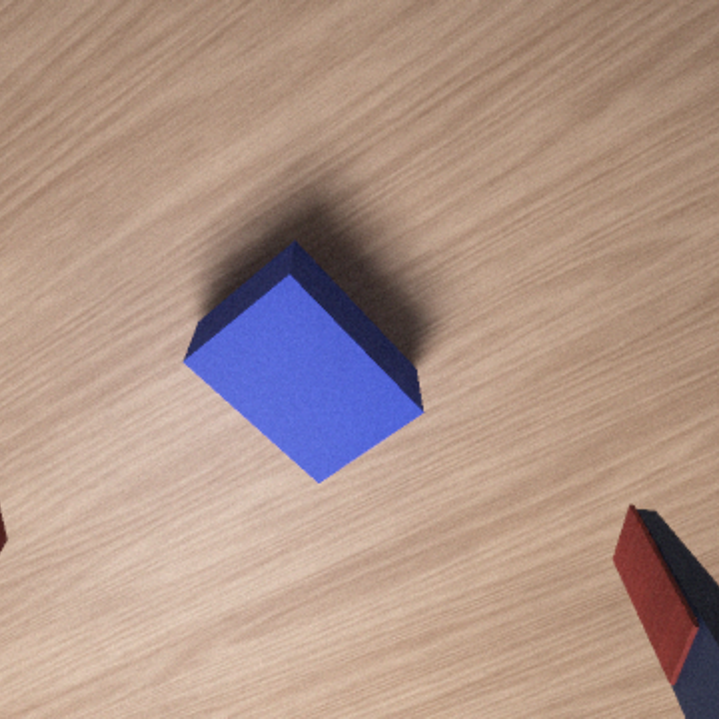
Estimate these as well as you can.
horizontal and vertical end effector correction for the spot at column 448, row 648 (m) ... right 0.044 / down 0.138
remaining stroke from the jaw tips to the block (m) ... 0.067
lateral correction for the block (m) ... left 0.003
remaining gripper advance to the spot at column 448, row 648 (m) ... 0.090
